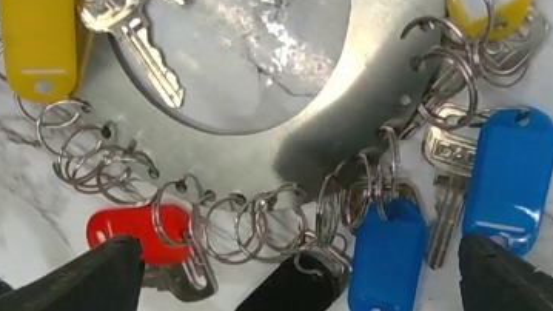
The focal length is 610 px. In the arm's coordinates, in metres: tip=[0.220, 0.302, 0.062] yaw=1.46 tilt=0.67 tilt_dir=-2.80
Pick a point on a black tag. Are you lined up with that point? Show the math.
Black tag: pixel (302, 288)
Going straight down, the gripper lands at: (351, 191)
Error right in the picture ≈ -0.017 m
Error up in the picture ≈ -0.036 m
Picture right, in the arm's axes = (cos(yaw), sin(yaw)) = (cos(1.46), sin(1.46)) = (0.111, 0.994)
Picture up, in the arm's axes = (-sin(yaw), cos(yaw)) = (-0.994, 0.111)
Move = error right × picture right + error up × picture up = -0.017 × (0.111, 0.994) + (-0.036) × (-0.994, 0.111) = (0.034, -0.021) m
Target = tip + move = (0.220, 0.302) + (0.034, -0.021) = (0.254, 0.281) m
Length of the move = √(0.034² + (-0.021)²) = 0.040 m
Lined up (within 0.02 m)? 0.040 ≥ 0.02, so no
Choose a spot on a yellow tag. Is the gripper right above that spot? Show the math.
Yellow tag: pixel (45, 50)
Going straight down, the gripper lands at: (351, 191)
Error right in the picture ≈ -0.100 m
Error up in the picture ≈ 0.043 m
Picture right, in the arm's axes = (cos(yaw), sin(yaw)) = (cos(1.46), sin(1.46)) = (0.111, 0.994)
Picture up, in the arm's axes = (-sin(yaw), cos(yaw)) = (-0.994, 0.111)
Move = error right × picture right + error up × picture up = -0.100 × (0.111, 0.994) + 0.043 × (-0.994, 0.111) = (-0.054, -0.095) m
Target = tip + move = (0.220, 0.302) + (-0.054, -0.095) = (0.166, 0.207) m
Length of the move = √((-0.054)² + (-0.095)²) = 0.109 m
Lined up (within 0.02 m)? 0.109 ≥ 0.02, so no
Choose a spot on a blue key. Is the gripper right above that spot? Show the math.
Blue key: pixel (518, 140)
Going straight down, the gripper lands at: (351, 191)
Error right in the picture ≈ 0.049 m
Error up in the picture ≈ 0.020 m
Picture right, in the arm's axes = (cos(yaw), sin(yaw)) = (cos(1.46), sin(1.46)) = (0.111, 0.994)
Picture up, in the arm's axes = (-sin(yaw), cos(yaw)) = (-0.994, 0.111)
Move = error right × picture right + error up × picture up = 0.049 × (0.111, 0.994) + 0.020 × (-0.994, 0.111) = (-0.014, 0.051) m
Target = tip + move = (0.220, 0.302) + (-0.014, 0.051) = (0.206, 0.353) m
Length of the move = √((-0.014)² + 0.051²) = 0.053 m
Lined up (within 0.02 m)? 0.053 ≥ 0.02, so no
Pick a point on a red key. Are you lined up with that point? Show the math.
Red key: pixel (113, 222)
Going straight down, the gripper lands at: (351, 191)
Error right in the picture ≈ -0.092 m
Error up in the picture ≈ -0.021 m
Picture right, in the arm's axes = (cos(yaw), sin(yaw)) = (cos(1.46), sin(1.46)) = (0.111, 0.994)
Picture up, in the arm's axes = (-sin(yaw), cos(yaw)) = (-0.994, 0.111)
Move = error right × picture right + error up × picture up = -0.092 × (0.111, 0.994) + (-0.021) × (-0.994, 0.111) = (0.011, -0.094) m
Target = tip + move = (0.220, 0.302) + (0.011, -0.094) = (0.231, 0.208) m
Length of the move = √(0.011² + (-0.094)²) = 0.095 m
Lined up (within 0.02 m)? 0.095 ≥ 0.02, so no
